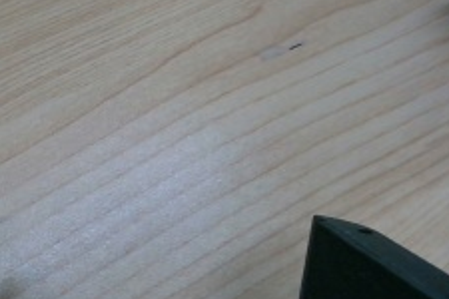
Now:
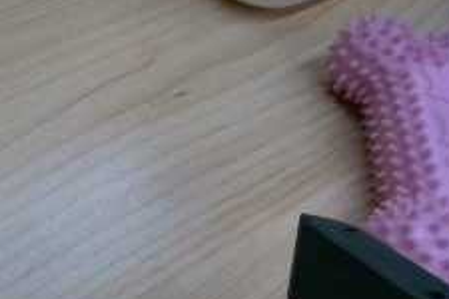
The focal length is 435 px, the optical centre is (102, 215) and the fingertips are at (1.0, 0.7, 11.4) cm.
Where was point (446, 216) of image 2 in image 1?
out of view
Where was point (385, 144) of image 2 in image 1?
out of view
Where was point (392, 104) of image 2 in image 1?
out of view
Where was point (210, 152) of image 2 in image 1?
[337, 112]
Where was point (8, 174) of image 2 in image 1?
[101, 138]
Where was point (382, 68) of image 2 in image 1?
out of view
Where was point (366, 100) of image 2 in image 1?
out of view
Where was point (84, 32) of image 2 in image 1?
out of view
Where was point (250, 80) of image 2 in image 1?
[381, 28]
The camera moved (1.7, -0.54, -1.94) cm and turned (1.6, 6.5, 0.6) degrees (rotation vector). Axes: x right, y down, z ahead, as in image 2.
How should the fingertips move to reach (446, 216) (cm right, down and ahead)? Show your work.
Same point in image 1: out of view, so can't triangulate
Estimated depth ~ 12.2 cm
Right of the camera ~ 9.8 cm
Down from the camera ~ 0.0 cm
Offset = (right, down, depth) - fingertips = (9.8, 0.0, 12.2) - (1.0, 0.7, 11.4) = (8.8, -0.7, 0.8) cm
Would closing now pinch that exact spot? no
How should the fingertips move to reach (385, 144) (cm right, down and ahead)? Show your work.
Same point in image 1: out of view, so can't triangulate
Estimated depth ~ 15.2 cm
Right of the camera = (x - centre x) * depth / focal length = (385 - 102) * 15.2 / 435 = 9.9 cm
Down from the camera = (y - centre y) * depth / focal length = (144 - 215) * 15.2 / 435 = -2.5 cm
Offset = (right, down, depth) - fingertips = (9.9, -2.5, 15.2) - (1.0, 0.7, 11.4) = (8.9, -3.2, 3.8) cm
Would closing now pinch that exact spot? no
